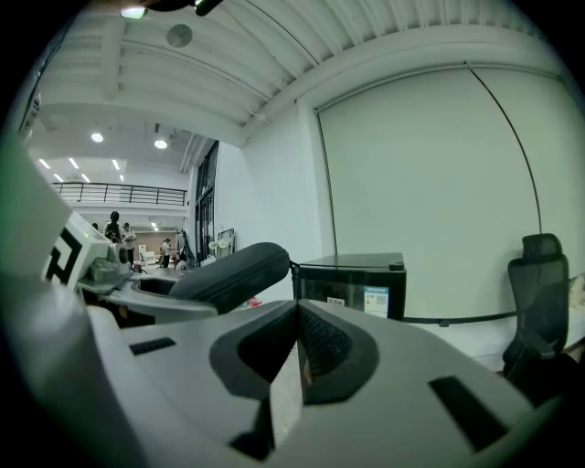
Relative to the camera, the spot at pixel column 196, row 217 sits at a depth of 5.32 m.
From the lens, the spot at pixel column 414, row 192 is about 0.78 m away.
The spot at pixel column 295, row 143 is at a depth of 1.29 m.
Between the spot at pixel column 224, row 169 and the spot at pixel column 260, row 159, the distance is 1.25 m.
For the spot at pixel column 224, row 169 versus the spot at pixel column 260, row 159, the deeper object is the spot at pixel column 224, row 169.
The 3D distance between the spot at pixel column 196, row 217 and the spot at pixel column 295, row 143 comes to 5.91 m.
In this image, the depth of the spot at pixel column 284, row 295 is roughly 1.36 m.
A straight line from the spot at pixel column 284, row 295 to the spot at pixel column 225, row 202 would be 1.91 m long.
